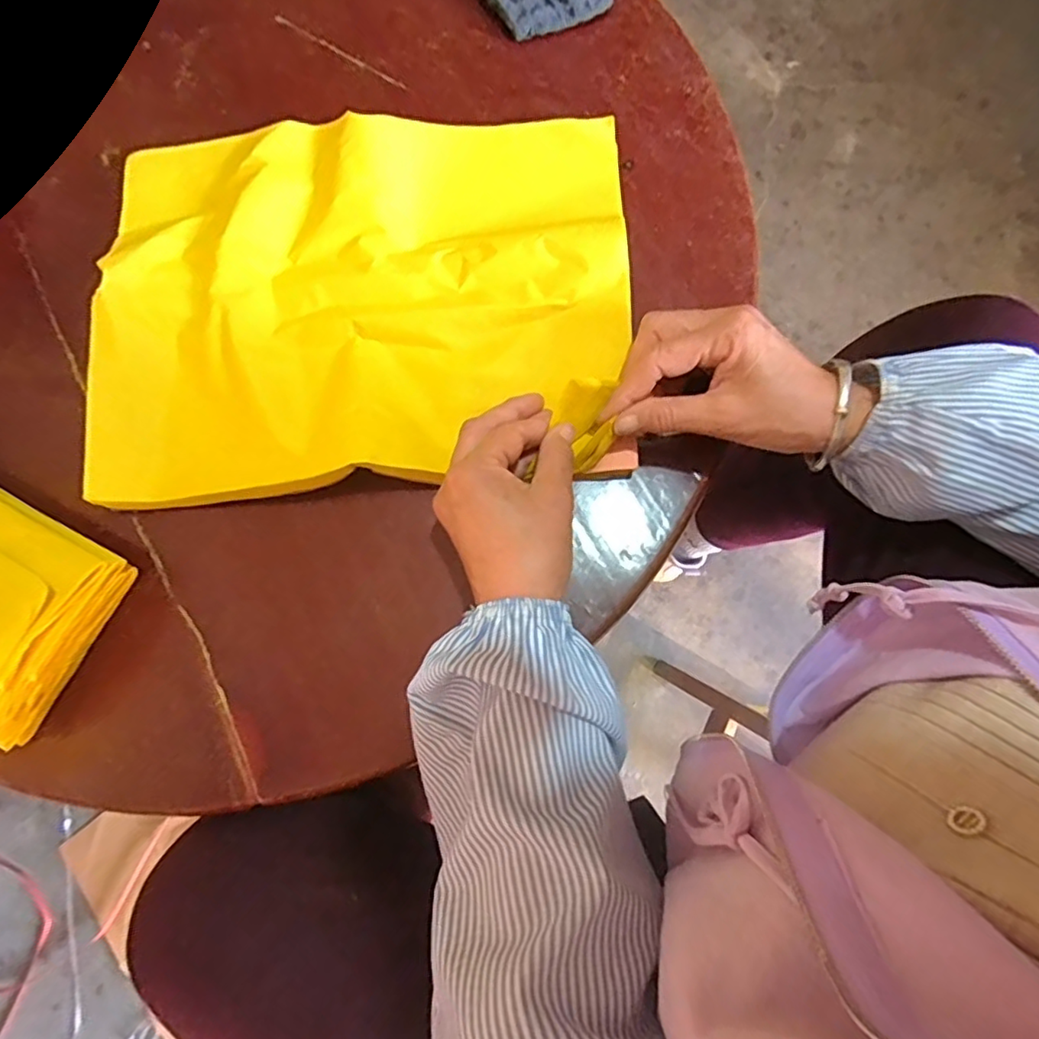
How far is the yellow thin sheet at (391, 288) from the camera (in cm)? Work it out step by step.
Edges: (89, 326), (631, 274)
Real size ~ 35.5 cm
Size in pixels = sqrt((631 - 89)**2 + (326 - 274)**2) = 544 px
Focal length ~ 600 px
Depth = focal length * real size / size in pixels = 600 * 35.5 / 544 = 39.2 cm
